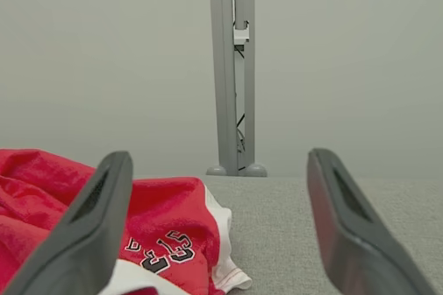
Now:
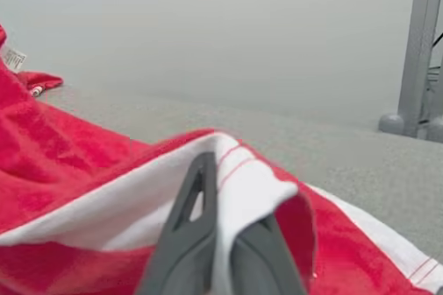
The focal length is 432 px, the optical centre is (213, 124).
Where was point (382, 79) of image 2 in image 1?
[202, 137]
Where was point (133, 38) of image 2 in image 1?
out of view
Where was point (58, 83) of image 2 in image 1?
out of view
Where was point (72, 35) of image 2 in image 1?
out of view
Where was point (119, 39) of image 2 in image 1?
out of view
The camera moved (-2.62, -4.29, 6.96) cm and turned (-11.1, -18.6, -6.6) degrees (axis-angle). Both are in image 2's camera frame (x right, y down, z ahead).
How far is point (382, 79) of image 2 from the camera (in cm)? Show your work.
Match in image 1: (202, 137)
Lens distortion: small
Corrected for the turn = (202, 137) rotated by (11.1, 18.6, 6.6) degrees = (351, 58)
Parallax in x = 351 - 382 = -31 px
Pixels from centre = 351 - 213 = 138 px
Depth = (focal length × move right - pixels from centre × move ahead) / parallax = (432 × (-2.62) - 138 × 6.96) / (-31) = (-1131.84 - 960.48) / (-31) = -2092.32 / (-31) = 67.5 cm
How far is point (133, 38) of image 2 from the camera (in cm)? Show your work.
Match in image 1: out of view, so can't triangulate
Estimated depth ≈ 84.4 cm
